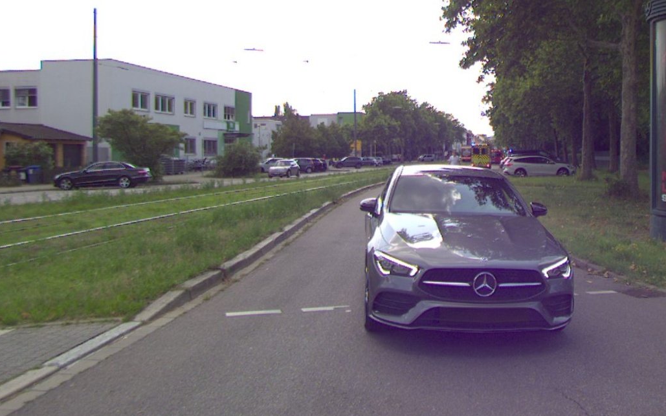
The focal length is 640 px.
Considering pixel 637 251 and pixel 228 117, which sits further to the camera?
pixel 228 117

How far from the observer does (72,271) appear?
857cm

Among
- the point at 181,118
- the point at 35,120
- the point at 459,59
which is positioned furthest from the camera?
the point at 181,118

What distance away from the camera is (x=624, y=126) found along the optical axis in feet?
59.2

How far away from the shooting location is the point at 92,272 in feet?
26.9

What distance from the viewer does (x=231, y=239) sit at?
1101 centimetres

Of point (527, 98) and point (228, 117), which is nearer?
point (527, 98)

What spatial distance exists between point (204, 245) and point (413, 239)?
221 inches

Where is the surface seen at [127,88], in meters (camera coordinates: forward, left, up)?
(57.44, 17.28, 9.95)

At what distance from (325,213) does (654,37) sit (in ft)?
29.2

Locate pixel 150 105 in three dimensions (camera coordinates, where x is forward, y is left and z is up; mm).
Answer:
(60920, 16316, 9105)

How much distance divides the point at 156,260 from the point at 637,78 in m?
14.9

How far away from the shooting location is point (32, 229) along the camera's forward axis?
1469cm

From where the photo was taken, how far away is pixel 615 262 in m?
8.71

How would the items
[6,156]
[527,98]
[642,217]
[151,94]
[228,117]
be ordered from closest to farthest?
[642,217]
[527,98]
[6,156]
[151,94]
[228,117]

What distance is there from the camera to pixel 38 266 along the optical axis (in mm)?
9239

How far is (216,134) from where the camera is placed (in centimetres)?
7371

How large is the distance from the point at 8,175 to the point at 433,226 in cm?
3790

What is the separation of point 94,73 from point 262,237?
48530mm

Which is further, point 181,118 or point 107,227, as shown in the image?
point 181,118

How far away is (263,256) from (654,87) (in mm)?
7726

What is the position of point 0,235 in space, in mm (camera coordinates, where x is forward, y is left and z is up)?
(13806, 6436, -466)

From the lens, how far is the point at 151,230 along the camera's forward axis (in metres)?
13.0
